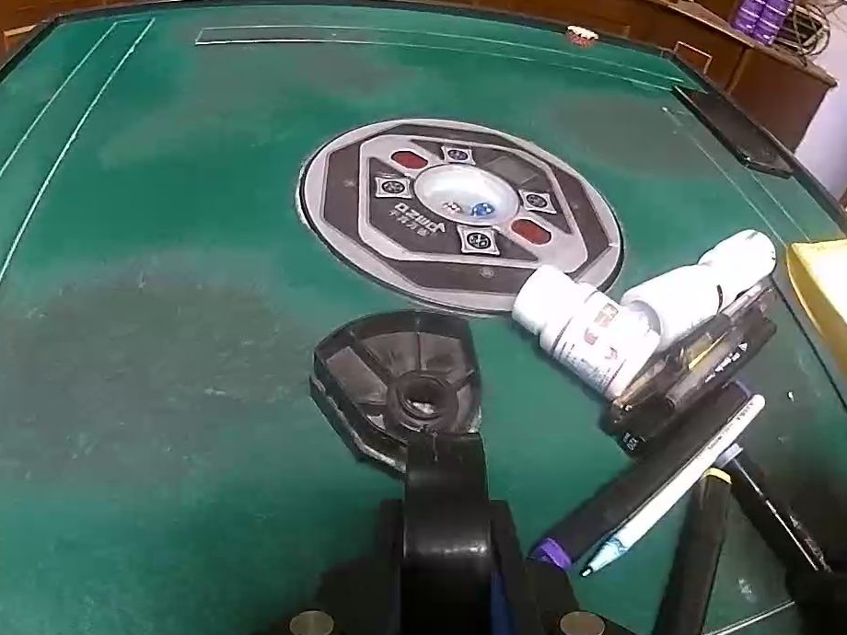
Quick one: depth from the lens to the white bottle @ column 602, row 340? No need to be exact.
around 222 mm
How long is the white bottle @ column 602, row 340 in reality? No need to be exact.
around 61 mm
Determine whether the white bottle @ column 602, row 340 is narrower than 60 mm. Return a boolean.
true
